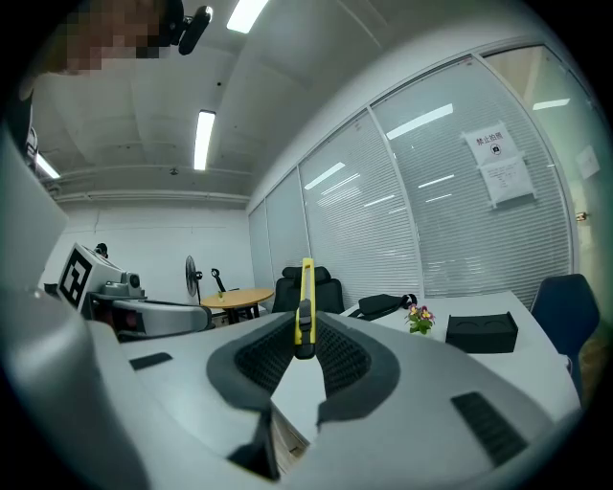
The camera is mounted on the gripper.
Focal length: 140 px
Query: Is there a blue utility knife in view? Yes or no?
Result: No.
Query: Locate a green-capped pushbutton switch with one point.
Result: I don't see any green-capped pushbutton switch in this image.
